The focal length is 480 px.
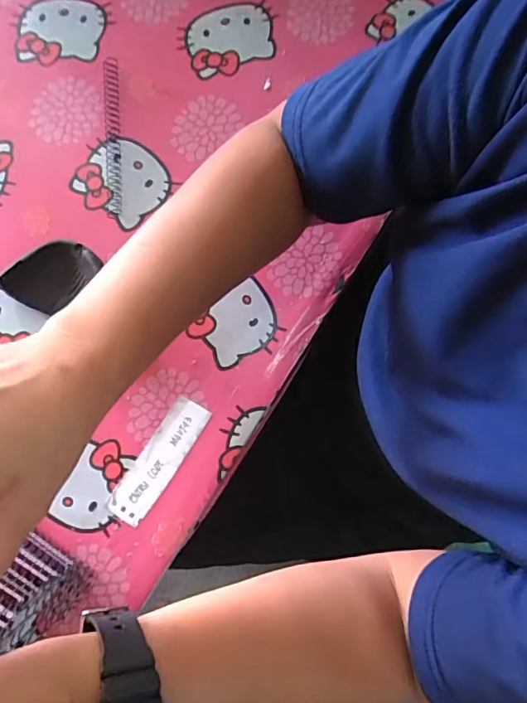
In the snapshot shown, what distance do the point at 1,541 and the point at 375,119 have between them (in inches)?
10.37

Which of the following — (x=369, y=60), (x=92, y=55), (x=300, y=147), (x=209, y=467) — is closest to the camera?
(x=369, y=60)

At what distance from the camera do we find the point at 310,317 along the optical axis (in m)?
0.414

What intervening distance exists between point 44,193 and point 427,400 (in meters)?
0.367

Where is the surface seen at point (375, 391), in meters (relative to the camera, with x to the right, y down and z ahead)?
(0.087, 0.031, 0.376)

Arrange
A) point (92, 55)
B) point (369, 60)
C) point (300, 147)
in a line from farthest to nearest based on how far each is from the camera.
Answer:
1. point (92, 55)
2. point (300, 147)
3. point (369, 60)

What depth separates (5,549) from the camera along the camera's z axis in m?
0.196

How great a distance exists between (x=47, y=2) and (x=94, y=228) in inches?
9.12

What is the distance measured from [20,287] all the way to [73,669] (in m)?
0.289

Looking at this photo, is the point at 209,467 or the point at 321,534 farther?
the point at 321,534

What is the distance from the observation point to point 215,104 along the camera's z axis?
445 millimetres

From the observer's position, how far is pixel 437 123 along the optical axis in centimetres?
24.0

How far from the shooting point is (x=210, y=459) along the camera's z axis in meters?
0.394

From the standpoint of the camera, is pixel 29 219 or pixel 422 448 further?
pixel 29 219

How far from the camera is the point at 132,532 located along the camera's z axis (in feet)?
1.260

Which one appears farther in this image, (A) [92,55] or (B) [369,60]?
(A) [92,55]

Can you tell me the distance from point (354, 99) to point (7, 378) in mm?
223

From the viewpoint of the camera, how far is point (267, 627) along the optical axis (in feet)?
0.879

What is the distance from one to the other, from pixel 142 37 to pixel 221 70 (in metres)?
0.081

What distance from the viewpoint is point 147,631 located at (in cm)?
24.6

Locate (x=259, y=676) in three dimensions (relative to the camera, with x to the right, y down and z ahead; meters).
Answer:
(-0.002, 0.174, 0.260)

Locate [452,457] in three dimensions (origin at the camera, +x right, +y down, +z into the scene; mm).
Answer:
(109, 61, 281)

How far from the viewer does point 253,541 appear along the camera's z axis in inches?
18.08
